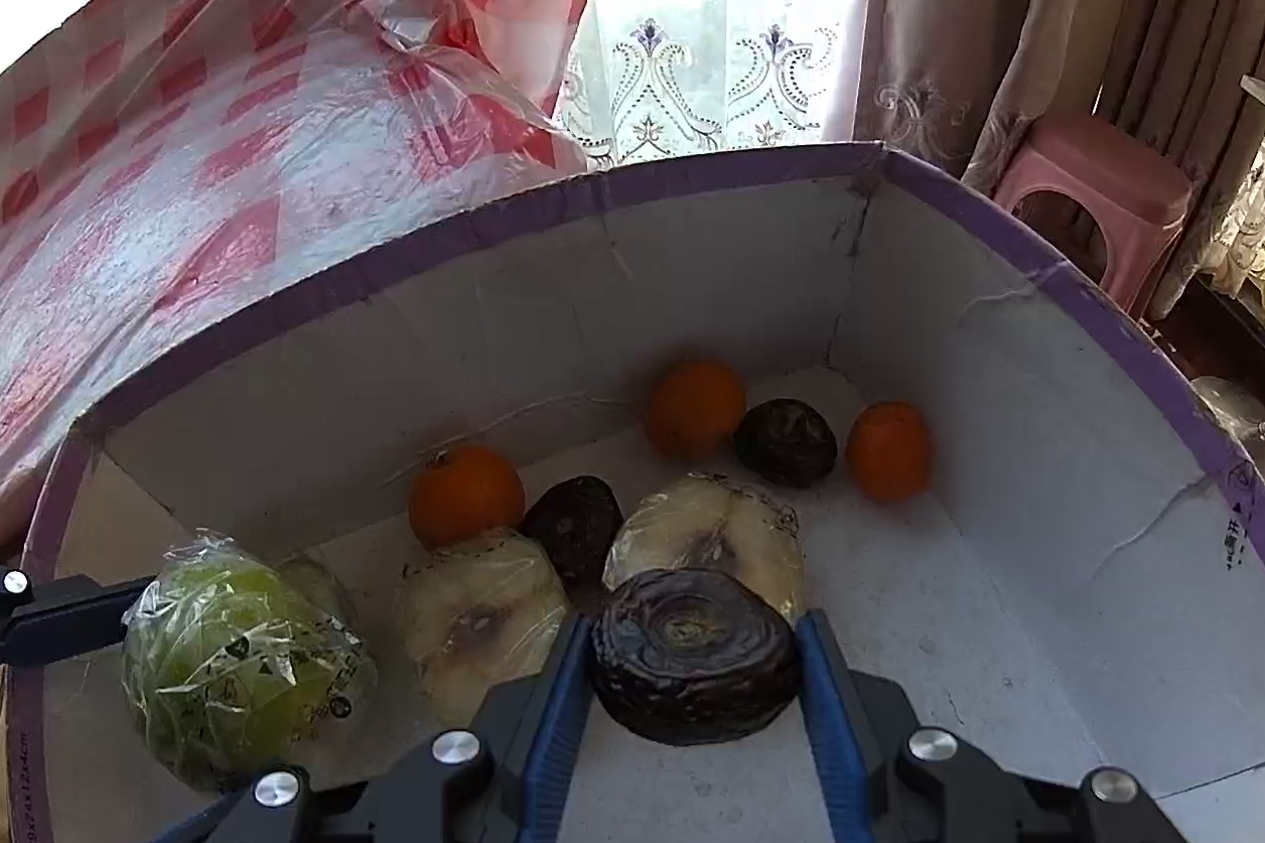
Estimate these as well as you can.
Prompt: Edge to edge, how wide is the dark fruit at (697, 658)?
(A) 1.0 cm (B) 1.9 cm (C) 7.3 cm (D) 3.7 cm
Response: D

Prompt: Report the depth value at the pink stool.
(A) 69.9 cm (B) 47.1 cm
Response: A

